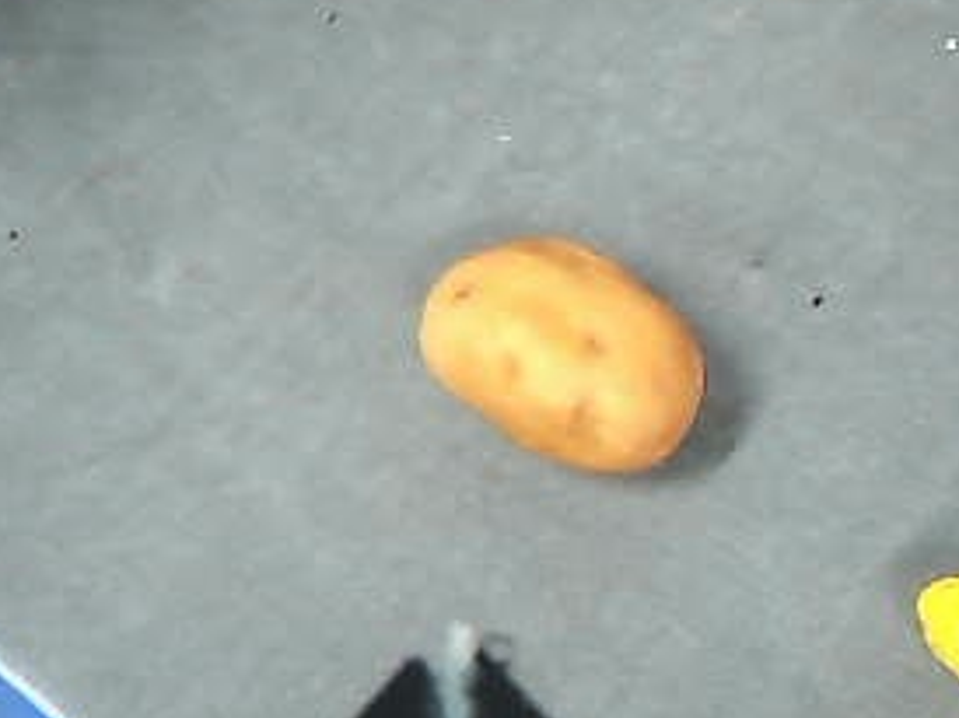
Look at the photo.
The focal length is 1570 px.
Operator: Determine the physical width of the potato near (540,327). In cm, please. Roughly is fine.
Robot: Roughly 6 cm.
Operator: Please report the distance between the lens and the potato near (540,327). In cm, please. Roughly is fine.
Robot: 46 cm, roughly.
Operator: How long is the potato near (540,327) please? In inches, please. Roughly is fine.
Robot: Somewhere around 3 in.
